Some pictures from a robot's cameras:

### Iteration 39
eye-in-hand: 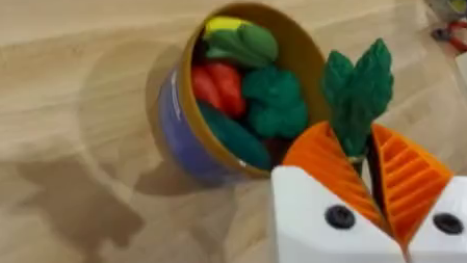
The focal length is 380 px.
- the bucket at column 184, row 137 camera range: 10.9 inches.
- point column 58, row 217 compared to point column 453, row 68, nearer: Point column 58, row 217.
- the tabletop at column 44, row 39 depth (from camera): 12.2 inches.

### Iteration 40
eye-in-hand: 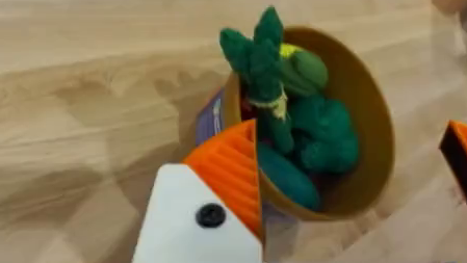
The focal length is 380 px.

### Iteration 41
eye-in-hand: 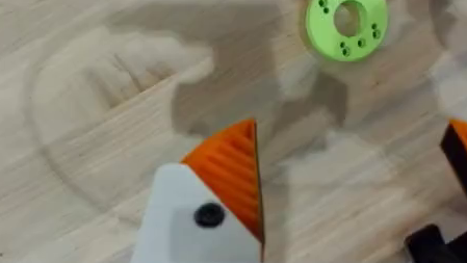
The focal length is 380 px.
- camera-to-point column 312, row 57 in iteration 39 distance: 12.5 inches.
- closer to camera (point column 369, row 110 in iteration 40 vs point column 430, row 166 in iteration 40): Point column 369, row 110 in iteration 40.
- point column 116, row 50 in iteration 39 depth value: 13.3 inches.
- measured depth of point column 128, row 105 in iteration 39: 13.0 inches.
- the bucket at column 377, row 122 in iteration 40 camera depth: 11.2 inches.
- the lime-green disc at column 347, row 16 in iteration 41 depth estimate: 16.1 inches.
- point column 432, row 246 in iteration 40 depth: 16.6 inches.
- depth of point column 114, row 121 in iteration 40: 11.1 inches.
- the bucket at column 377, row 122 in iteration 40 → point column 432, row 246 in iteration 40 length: 9.0 inches.
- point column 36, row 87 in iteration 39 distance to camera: 11.7 inches.
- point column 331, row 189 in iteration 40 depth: 11.4 inches.
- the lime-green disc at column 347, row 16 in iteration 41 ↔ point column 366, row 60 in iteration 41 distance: 2.1 inches.
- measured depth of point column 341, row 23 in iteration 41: 16.2 inches.
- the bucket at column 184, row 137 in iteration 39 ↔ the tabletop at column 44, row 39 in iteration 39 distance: 5.5 inches.
